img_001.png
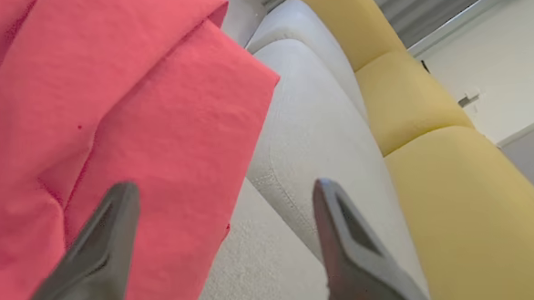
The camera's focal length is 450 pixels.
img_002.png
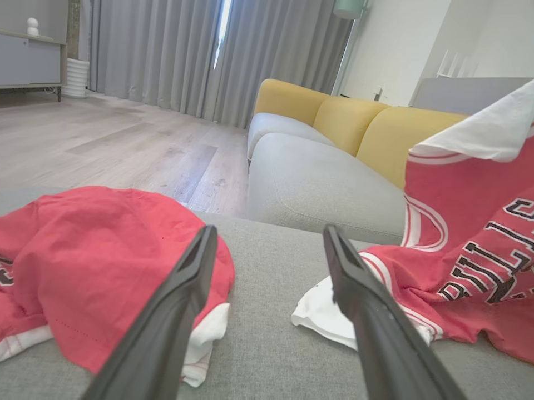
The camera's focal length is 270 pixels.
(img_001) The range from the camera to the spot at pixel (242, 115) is 212 mm.
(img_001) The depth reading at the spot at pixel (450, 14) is 3504 mm.
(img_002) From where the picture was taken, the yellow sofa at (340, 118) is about 2011 mm away.
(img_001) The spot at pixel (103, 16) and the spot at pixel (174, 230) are 92 mm apart.
